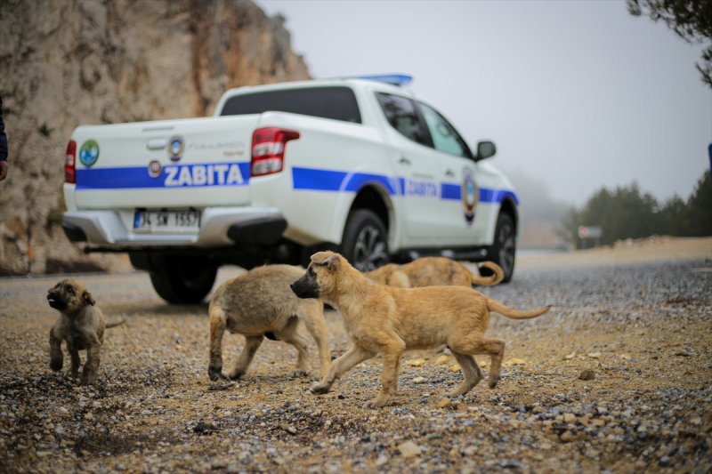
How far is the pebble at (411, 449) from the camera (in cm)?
324.2
